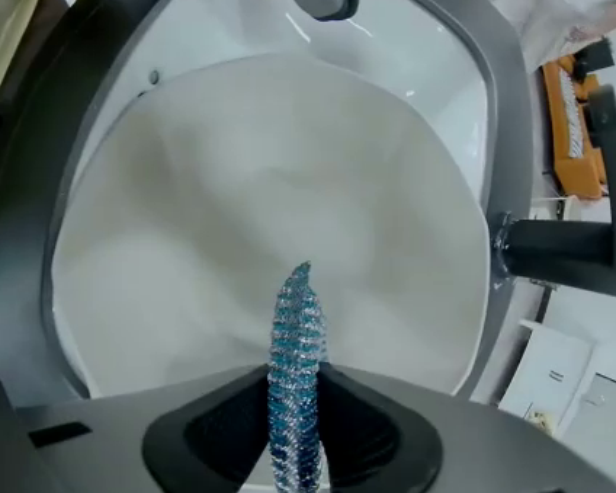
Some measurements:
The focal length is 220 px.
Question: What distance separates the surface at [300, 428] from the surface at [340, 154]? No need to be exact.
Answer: 22 centimeters

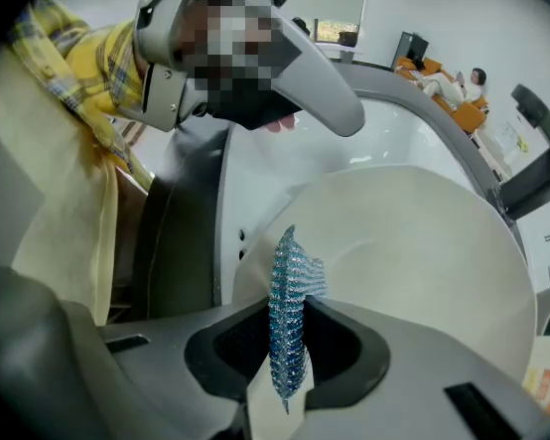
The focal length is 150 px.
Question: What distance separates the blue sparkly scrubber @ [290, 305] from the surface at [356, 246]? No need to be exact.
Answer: 14 centimeters

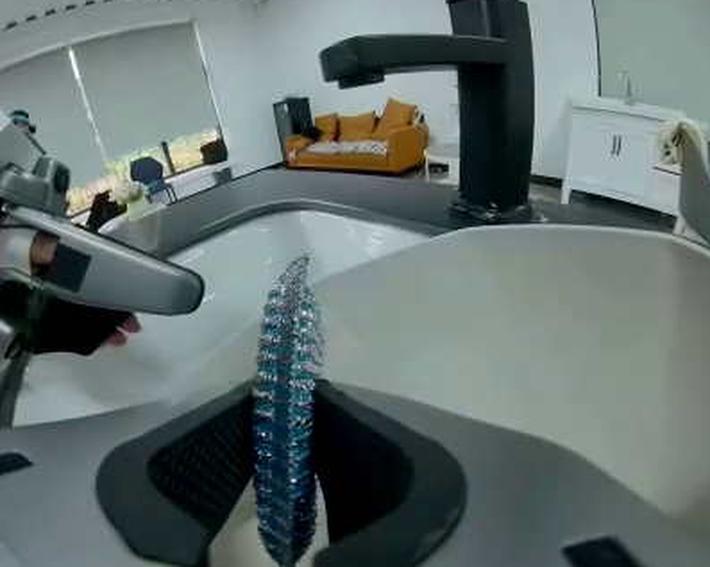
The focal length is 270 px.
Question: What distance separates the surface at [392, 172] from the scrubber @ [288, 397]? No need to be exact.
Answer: 278 centimeters

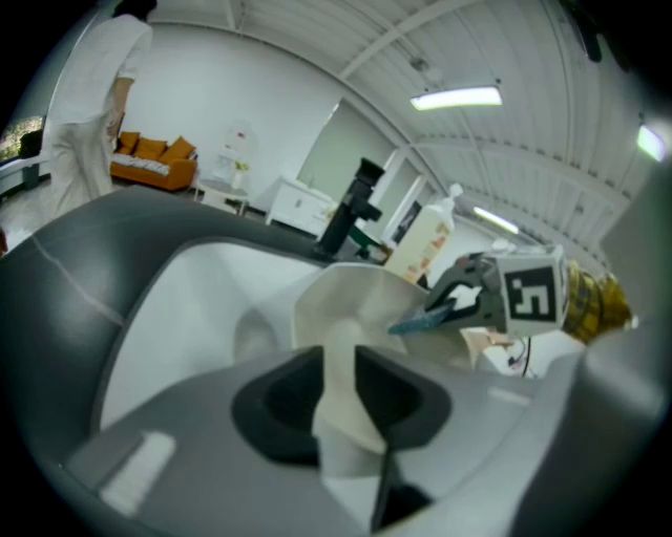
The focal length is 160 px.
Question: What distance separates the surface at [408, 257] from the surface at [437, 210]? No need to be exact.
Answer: 14 centimeters

